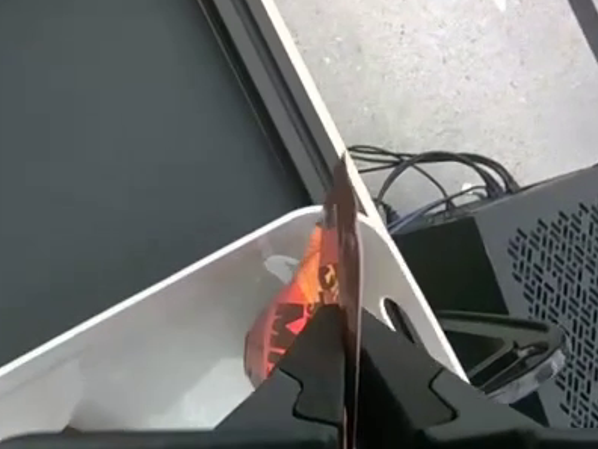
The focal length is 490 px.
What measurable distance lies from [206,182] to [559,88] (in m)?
1.34

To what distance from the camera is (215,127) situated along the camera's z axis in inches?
8.73

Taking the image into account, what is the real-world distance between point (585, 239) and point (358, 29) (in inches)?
30.87

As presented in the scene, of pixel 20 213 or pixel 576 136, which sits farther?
pixel 576 136

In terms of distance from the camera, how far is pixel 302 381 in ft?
0.23

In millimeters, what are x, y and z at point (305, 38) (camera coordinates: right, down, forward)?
(15, -425, 1145)

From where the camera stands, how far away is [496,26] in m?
1.27

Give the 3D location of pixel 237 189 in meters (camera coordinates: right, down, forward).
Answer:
(-0.027, -0.015, 0.221)

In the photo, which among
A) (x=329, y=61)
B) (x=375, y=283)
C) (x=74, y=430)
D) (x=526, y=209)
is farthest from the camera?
(x=329, y=61)

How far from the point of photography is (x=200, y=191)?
0.713ft

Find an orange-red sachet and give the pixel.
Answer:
(340, 256)

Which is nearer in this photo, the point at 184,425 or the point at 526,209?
the point at 184,425

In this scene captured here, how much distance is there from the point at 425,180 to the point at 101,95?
39.75 inches

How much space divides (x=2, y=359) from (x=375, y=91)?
42.74 inches

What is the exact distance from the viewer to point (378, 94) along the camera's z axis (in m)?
1.17

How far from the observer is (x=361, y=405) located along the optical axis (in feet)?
0.27

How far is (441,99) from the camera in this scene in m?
1.21

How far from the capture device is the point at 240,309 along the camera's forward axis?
0.702 ft
